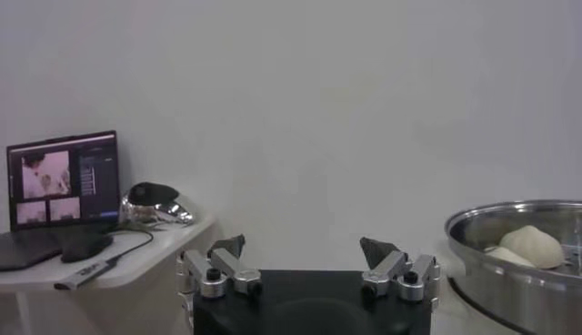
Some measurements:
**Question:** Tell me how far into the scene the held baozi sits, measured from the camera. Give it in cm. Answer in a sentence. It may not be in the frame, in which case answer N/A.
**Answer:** N/A

**Question:** If I'm looking through this camera, how far away is the spot at (401, 189)? Give it in cm. Answer in a sentence.
**Answer:** The spot at (401, 189) lies at roughly 70.8 cm from the camera.

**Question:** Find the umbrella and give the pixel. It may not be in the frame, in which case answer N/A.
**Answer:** N/A

**Question:** Where in the image can you see the steamer? It may not be in the frame, in which case answer N/A.
**Answer:** (509, 272)

**Question:** Which sits in front relative to the camera, the baozi @ (532, 244) or the spot at (252, 63)? Answer in a sentence. It may not be in the frame, in which case answer N/A.
**Answer:** The baozi @ (532, 244) and the spot at (252, 63) differ in depth, and the closer of them is the baozi @ (532, 244).

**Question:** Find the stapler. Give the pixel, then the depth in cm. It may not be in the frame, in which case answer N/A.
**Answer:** N/A

